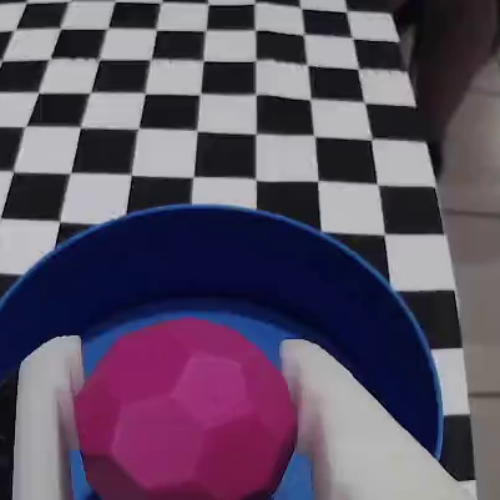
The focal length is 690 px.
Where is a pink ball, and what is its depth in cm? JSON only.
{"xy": [186, 412], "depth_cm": 9.4}
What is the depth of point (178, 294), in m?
0.19
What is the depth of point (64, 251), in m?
0.15
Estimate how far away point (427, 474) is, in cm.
7.6
